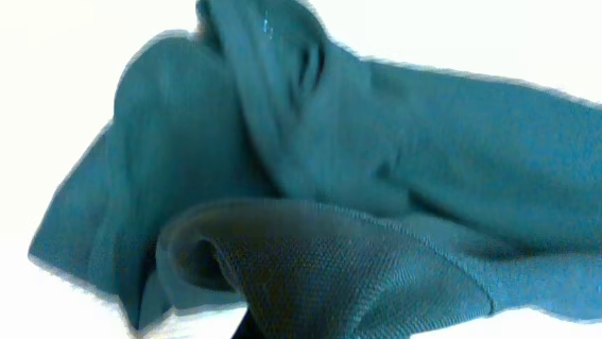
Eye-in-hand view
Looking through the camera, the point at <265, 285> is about 3 inches away.
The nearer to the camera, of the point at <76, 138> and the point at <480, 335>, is the point at <76, 138>.
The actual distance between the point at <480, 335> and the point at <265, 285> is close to 10 inches.
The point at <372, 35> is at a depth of 10 inches.
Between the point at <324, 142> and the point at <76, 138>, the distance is 6 inches.
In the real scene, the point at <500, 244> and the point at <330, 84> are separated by 7 inches, point to point.
